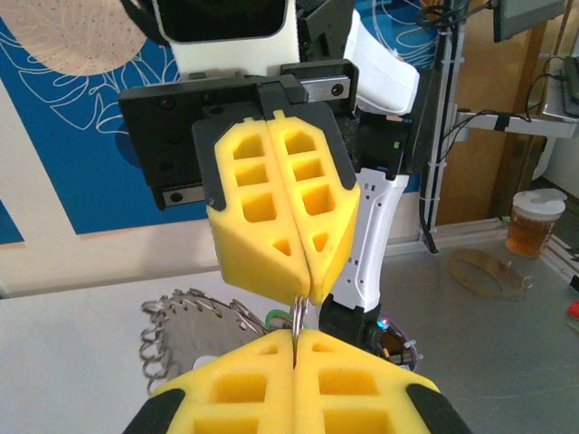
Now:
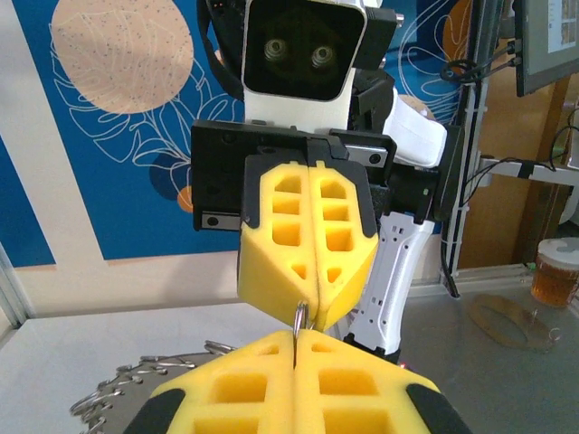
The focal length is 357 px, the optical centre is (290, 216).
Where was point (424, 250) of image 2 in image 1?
[401, 208]
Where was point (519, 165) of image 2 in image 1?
[495, 117]
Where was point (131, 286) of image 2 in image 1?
[108, 259]
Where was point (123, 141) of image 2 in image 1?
[83, 106]
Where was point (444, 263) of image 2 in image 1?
[423, 220]
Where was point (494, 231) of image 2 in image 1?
[471, 187]
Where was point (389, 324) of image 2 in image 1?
[367, 283]
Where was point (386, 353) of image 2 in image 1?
[365, 310]
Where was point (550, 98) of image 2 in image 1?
[526, 48]
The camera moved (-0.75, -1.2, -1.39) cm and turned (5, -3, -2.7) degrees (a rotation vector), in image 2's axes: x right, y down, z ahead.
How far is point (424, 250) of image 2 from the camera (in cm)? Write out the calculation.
Match in image 1: (401, 208)
Lens distortion: small
Corrected for the turn = (401, 208) rotated by (-5, 3, 2.7) degrees = (422, 245)
Disparity in y = 245 - 250 = -5 px, too small to triangulate
Depth ~ 82.3 cm
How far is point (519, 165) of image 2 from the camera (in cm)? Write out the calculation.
Match in image 1: (495, 117)
Lens distortion: small
Corrected for the turn = (495, 117) rotated by (-5, 3, 2.7) degrees = (520, 157)
Disparity in y = 157 - 165 = -8 px, too small to triangulate
Depth ~ 67.0 cm
